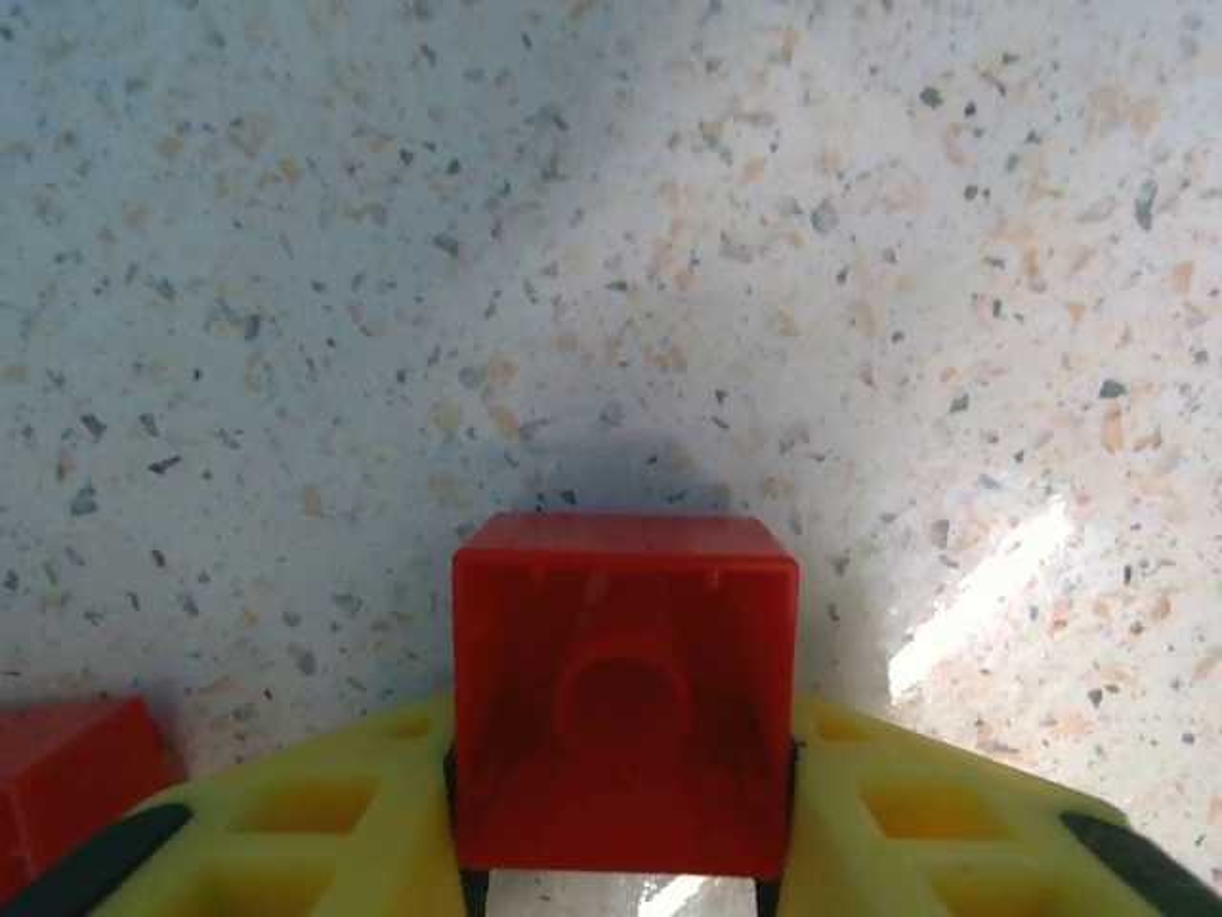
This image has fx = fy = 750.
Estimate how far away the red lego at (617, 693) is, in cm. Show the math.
Physical span ≈ 3.2 cm
Edges: (455, 688), (790, 700)
Span in the image = √((790 - 455)² + (700 - 688)²) = 335 px
Distance from the camera = focal length × physical span / span in the image = 750 × 3.2 / 335 = 7.2 cm
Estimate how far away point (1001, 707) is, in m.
0.09
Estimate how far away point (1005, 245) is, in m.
0.09
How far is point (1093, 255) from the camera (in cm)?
8.6
